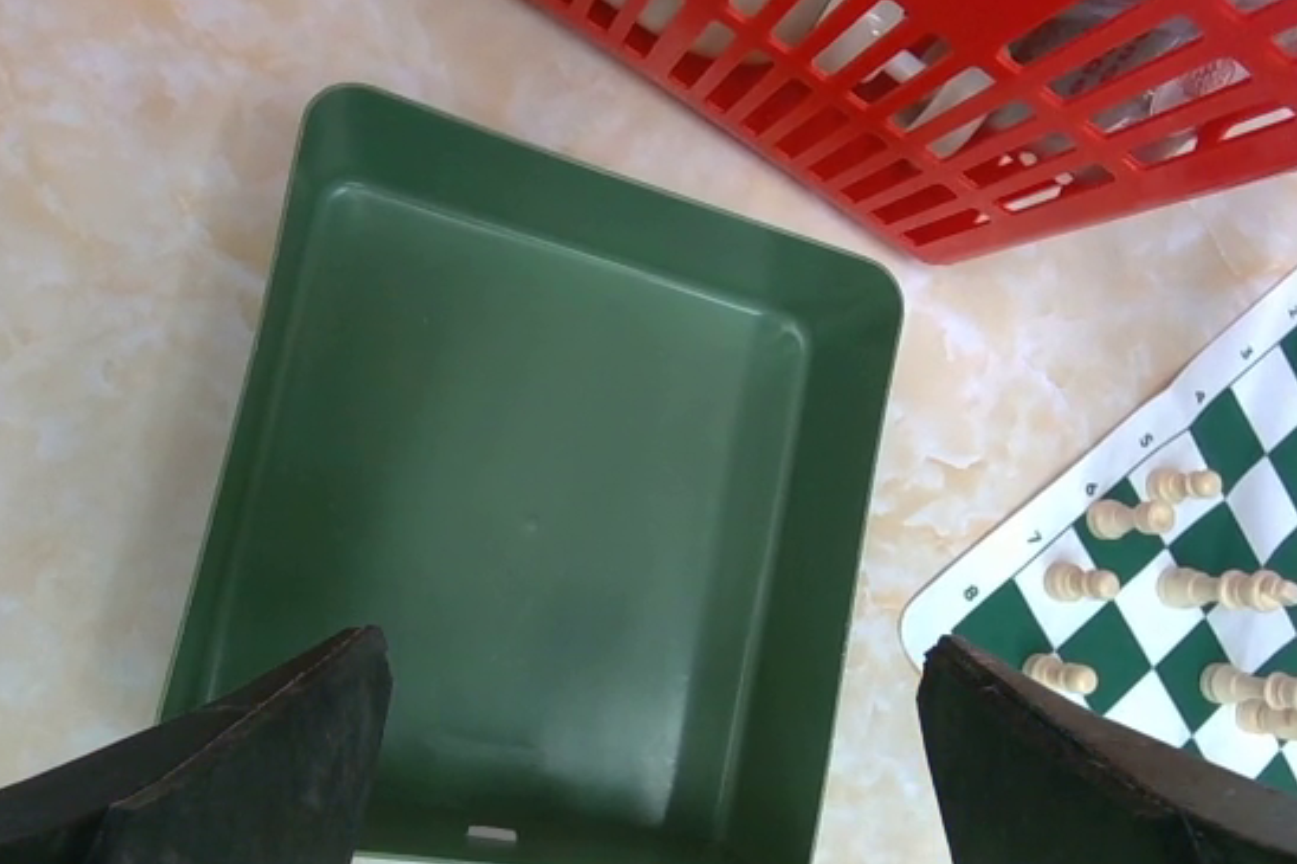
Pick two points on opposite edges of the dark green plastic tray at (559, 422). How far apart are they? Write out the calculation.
True span ≈ 20.0 cm
Opposite edges: (469, 862), (633, 185)
Apparent span = √((633 − 469)² + (862 − 185)²) = 697 px
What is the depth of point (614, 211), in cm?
28.7
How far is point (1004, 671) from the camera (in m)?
0.125
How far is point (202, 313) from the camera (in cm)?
28.2
